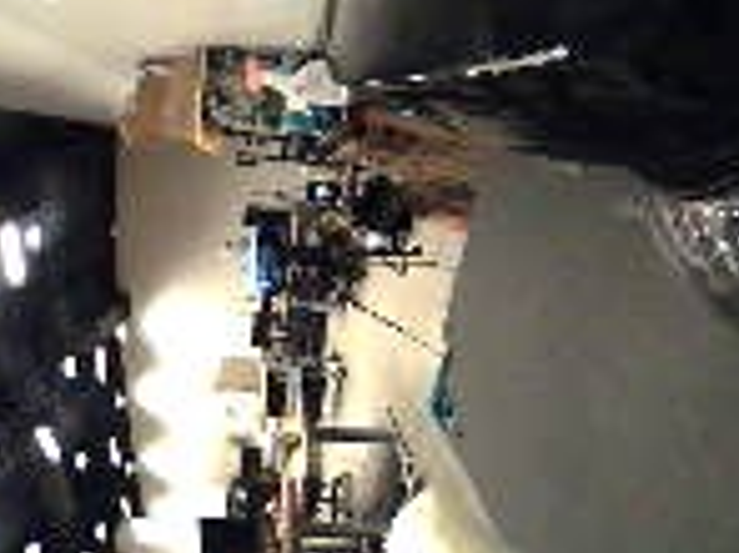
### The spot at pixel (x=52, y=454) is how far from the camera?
about 3.38 m

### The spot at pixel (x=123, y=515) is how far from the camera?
about 5.05 m

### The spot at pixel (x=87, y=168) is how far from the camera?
about 4.43 m

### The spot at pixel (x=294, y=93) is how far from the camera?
about 1.03 m

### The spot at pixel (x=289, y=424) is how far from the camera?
about 2.48 m

